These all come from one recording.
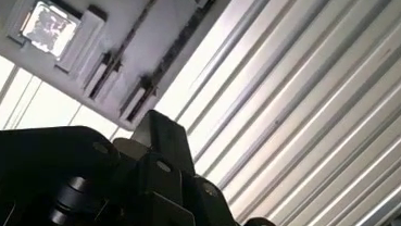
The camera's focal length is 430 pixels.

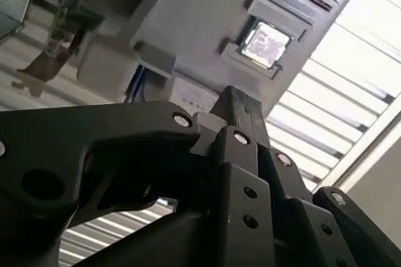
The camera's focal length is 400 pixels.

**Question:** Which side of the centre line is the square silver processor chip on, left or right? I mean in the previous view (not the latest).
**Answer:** Left

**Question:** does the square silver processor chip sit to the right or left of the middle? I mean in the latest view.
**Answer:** Right

